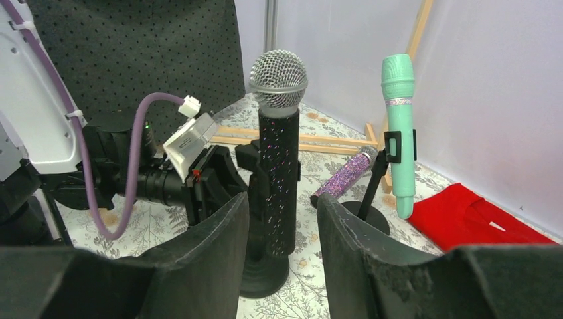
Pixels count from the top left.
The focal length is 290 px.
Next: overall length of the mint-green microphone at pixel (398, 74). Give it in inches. 9.1
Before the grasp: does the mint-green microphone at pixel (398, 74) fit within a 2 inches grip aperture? Yep.
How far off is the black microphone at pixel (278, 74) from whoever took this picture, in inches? 8.9
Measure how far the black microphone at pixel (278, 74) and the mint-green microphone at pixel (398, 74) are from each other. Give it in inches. 9.4
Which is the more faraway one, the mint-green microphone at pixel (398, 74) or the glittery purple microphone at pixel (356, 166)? glittery purple microphone
